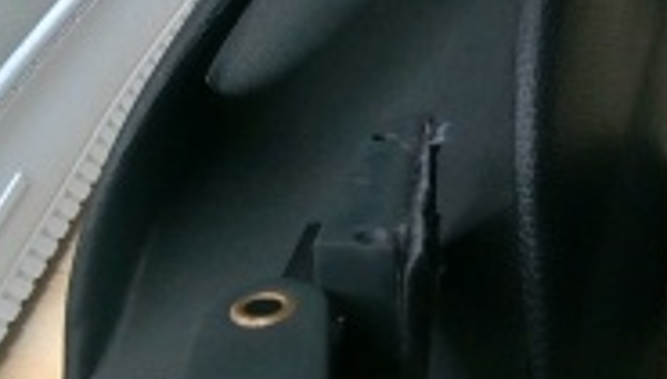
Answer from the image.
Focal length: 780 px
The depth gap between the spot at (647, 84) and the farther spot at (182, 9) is 5 in.
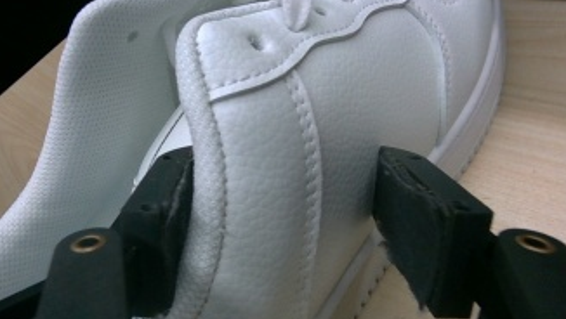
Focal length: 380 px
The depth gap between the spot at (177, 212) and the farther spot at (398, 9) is 2 in.
